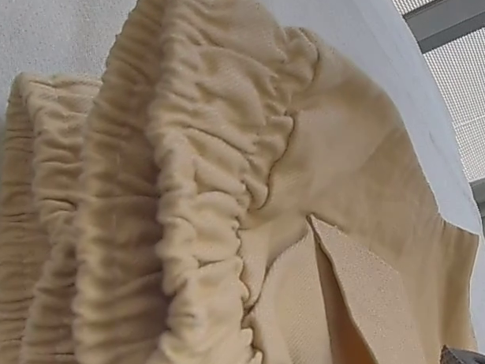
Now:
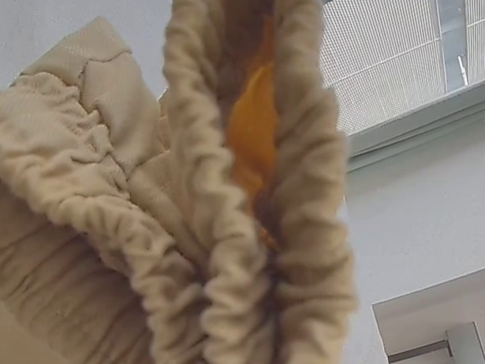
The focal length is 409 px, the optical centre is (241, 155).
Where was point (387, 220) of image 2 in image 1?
out of view
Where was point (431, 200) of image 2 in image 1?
out of view
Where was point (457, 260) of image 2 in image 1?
out of view
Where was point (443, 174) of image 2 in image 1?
out of view
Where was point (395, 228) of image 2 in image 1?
out of view
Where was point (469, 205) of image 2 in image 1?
out of view
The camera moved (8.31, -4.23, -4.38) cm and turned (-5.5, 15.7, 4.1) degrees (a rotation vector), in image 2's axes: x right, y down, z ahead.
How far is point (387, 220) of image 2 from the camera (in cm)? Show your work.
Same point in image 1: out of view, so can't triangulate
Depth by eye: about 206.7 cm
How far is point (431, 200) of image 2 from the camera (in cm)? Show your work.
Same point in image 1: out of view, so can't triangulate
Depth by eye: about 199.6 cm
